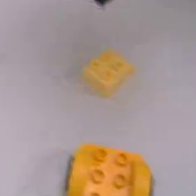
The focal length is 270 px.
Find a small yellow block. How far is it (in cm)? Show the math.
Pixel: (107, 73)
Edge pixels: (90, 88), (122, 56)
Size in pixels = √((122 - 90)² + (88 - 56)²) = 45 px
Physical size ≈ 4.7 cm
Depth = focal length · physical size / size in pixels = 270 · 4.7 / 45 = 28.2 cm
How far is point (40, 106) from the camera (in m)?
0.250
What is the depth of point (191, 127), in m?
0.247
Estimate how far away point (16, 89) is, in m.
0.259
